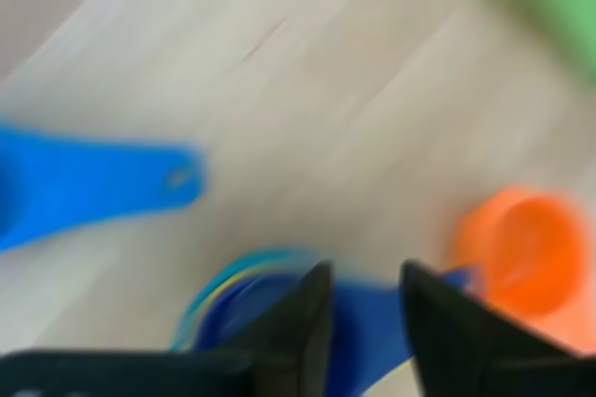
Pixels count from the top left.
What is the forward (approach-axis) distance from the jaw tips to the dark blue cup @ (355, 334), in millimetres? Roughly 41 millimetres.
